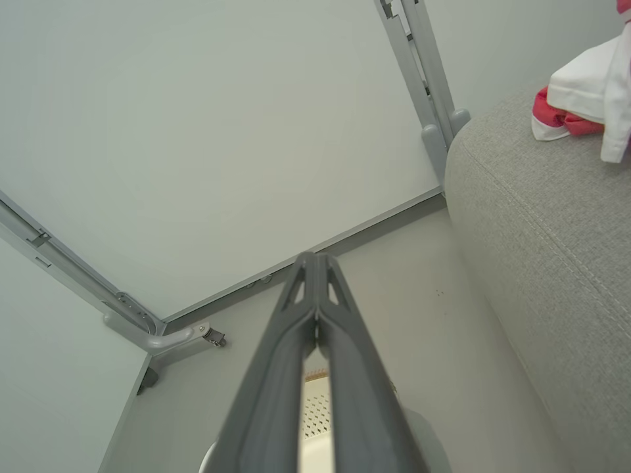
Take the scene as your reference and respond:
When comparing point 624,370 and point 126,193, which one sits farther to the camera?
point 126,193

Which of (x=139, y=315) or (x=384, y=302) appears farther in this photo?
(x=139, y=315)

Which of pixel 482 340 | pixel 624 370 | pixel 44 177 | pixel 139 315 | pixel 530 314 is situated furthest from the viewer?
pixel 139 315

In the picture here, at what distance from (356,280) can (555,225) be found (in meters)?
0.572

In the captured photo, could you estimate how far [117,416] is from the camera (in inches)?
29.35

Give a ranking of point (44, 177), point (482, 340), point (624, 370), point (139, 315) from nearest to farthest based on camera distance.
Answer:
1. point (624, 370)
2. point (482, 340)
3. point (44, 177)
4. point (139, 315)

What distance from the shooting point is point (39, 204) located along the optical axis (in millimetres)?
772

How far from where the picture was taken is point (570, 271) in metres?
0.237

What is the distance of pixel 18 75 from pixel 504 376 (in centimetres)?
105.4

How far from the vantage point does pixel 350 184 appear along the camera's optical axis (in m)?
0.784

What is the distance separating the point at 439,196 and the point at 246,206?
50.9 cm

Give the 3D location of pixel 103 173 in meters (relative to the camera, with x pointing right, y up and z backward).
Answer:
(-0.501, 0.148, -0.739)

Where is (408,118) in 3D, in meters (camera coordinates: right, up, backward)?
(0.203, 0.256, -0.705)

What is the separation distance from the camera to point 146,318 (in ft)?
3.238

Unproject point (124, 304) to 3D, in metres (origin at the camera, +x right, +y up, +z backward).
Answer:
(-0.572, -0.206, -0.942)

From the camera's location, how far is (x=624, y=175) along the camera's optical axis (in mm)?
237

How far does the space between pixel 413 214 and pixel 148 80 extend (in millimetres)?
701

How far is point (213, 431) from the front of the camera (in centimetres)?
69.6

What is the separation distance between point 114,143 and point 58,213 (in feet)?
0.887

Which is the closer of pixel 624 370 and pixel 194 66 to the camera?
pixel 624 370

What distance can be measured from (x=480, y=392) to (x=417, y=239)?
15.30 inches

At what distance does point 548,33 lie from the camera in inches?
24.36

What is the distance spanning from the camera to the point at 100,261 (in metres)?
0.879
